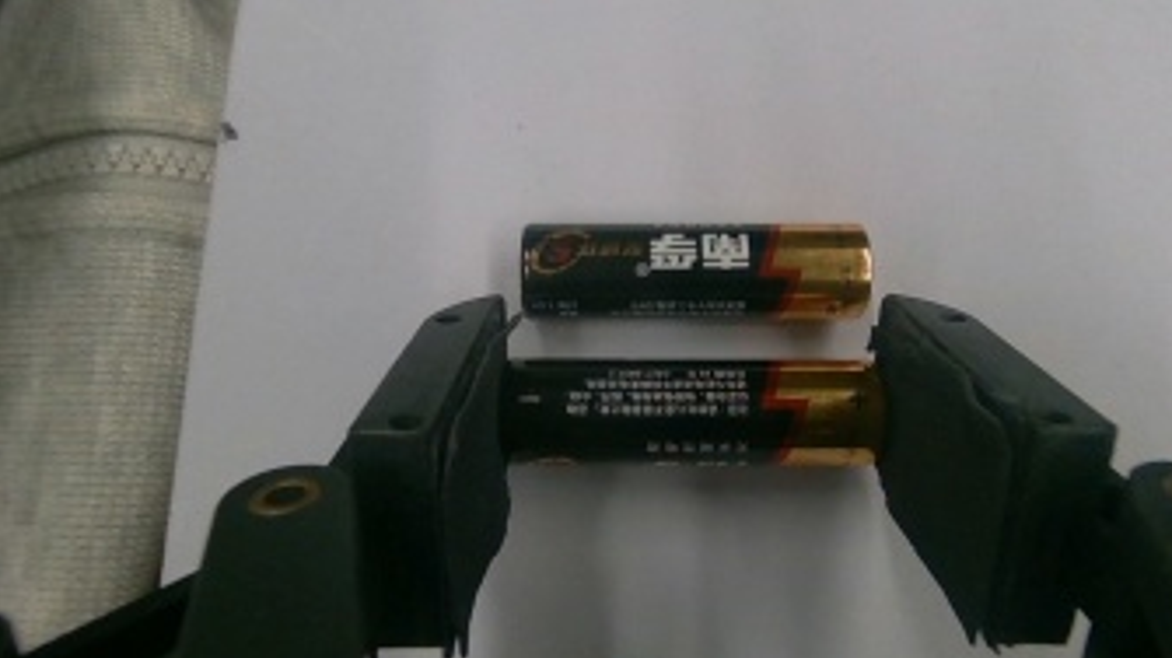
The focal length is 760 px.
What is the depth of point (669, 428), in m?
0.087
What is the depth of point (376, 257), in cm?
12.1
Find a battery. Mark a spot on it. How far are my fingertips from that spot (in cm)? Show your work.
Where the fingertips would meet: pixel (685, 349), depth ≈ 11.2 cm
Battery: pixel (603, 271), depth ≈ 10.4 cm
Forward = object depth − fingertip depth = 10.4 − 11.2 = -0.8 cm
Right of the fingertips ≈ -1.2 cm
Down from the fingertips ≈ -1.1 cm
Total distance = √(forward² + right² + down²) = √((-0.8)² + (-1.2)² + (-1.1)²) = 1.8 cm
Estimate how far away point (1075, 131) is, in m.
0.127
